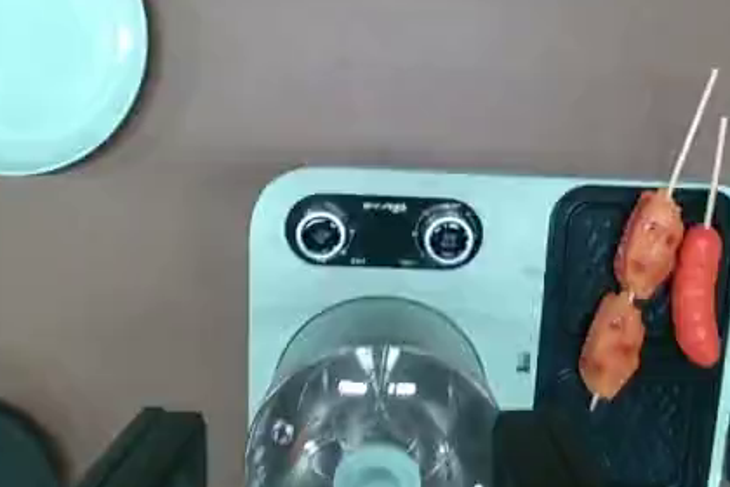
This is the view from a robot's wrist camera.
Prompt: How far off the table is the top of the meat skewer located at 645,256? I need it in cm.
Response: 7.4

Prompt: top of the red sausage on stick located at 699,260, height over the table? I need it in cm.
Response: 7.6

